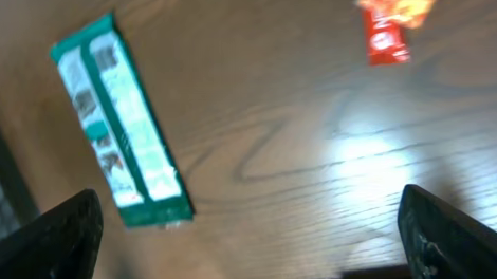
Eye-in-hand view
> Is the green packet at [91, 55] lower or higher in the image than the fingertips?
higher
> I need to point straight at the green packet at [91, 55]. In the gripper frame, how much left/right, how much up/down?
left by 0.213 meters, down by 0.079 meters
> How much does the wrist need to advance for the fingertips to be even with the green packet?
0.376 meters
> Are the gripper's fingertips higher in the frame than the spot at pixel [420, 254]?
yes
